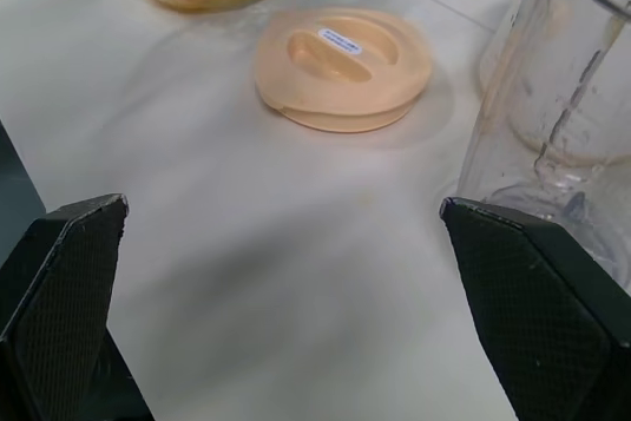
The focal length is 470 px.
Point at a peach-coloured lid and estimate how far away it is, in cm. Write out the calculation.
Location: (341, 70)
Endpoints: (255, 70), (431, 70)
Span in the image = 431 - 255 = 176 px
Real span ≈ 13.0 cm
Depth = focal length × real span / span in the image = 470 × 13.0 / 176 = 34.7 cm
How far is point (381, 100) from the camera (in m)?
0.324
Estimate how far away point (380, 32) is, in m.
0.362
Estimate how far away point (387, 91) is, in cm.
32.9
